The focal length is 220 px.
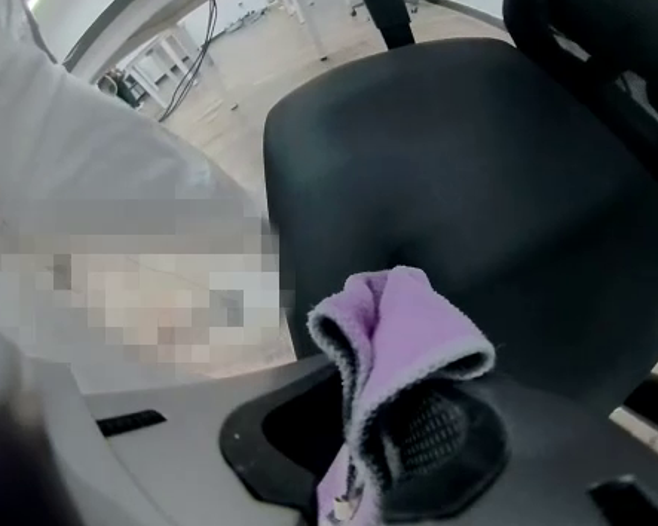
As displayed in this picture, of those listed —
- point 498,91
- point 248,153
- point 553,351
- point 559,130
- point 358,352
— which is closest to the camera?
point 358,352

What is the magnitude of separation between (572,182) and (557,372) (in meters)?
0.176

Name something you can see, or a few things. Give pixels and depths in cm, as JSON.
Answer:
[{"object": "purple cloth", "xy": [398, 320], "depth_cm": 8.8}]

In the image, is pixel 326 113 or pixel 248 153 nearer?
pixel 326 113

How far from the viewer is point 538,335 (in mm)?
124

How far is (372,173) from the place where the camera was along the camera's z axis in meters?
0.208

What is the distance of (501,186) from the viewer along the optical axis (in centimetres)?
15.6

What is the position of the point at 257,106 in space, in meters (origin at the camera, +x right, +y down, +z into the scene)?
(-0.488, -0.965, 1.237)

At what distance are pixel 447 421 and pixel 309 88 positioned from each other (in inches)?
14.83

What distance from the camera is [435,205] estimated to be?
0.578ft

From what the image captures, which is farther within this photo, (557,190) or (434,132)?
(434,132)

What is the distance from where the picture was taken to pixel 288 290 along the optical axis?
0.214m

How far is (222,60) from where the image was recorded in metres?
2.041

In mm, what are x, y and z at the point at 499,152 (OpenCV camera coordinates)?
(163, -108, 163)

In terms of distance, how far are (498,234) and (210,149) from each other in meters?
1.581

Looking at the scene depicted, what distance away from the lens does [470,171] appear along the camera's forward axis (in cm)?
17.0

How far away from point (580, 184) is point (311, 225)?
0.272 metres

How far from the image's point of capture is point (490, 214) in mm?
155
